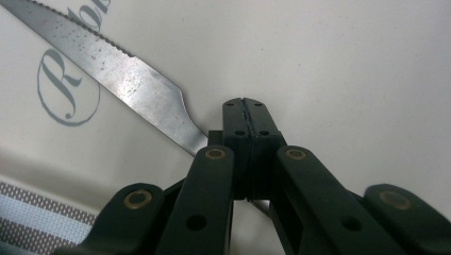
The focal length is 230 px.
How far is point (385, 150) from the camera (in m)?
0.110
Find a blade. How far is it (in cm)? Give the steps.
Location: (145, 89)
Edges: (97, 79), (121, 49)
Apparent size = √((121 − 97)² + (79 − 49)²) = 38 px
True size ≈ 1.8 cm
Distance from the camera = focal length × true size ÷ apparent size = 230 × 1.8 ÷ 38 = 10.9 cm
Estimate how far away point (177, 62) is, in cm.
10.6
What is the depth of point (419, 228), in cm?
4.9
